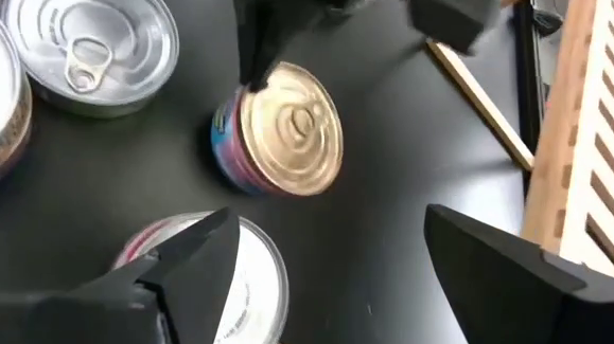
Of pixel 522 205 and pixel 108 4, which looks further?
pixel 522 205

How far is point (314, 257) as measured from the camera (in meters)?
0.279

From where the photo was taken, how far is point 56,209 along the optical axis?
0.188 meters

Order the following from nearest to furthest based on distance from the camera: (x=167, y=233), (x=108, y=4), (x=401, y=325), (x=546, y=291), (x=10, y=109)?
(x=546, y=291) → (x=10, y=109) → (x=167, y=233) → (x=108, y=4) → (x=401, y=325)

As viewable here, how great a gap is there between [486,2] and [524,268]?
100 millimetres

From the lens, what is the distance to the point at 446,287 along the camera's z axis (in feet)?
0.314

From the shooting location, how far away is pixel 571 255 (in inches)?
6.08

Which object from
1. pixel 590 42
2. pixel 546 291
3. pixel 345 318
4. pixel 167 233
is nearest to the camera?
pixel 546 291

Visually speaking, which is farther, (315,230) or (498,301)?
(315,230)

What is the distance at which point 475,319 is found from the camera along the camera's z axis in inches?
3.29

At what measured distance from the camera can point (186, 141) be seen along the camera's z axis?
0.235m

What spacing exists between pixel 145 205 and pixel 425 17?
0.187 metres

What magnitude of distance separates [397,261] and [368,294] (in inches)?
1.81

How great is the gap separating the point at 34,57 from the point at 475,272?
0.683 ft

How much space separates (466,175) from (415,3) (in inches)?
12.97

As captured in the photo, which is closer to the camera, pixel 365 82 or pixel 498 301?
pixel 498 301

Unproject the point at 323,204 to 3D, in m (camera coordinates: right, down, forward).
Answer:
(0.014, 0.028, 0.293)

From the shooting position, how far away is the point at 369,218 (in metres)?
0.319

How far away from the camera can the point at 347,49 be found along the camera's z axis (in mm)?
335

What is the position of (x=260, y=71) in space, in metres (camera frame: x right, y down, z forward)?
(-0.026, -0.057, 0.192)

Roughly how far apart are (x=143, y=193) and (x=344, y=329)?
19.1 centimetres

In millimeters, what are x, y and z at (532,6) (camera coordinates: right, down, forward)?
(353, -258, 542)

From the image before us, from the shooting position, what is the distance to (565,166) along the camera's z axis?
0.173m
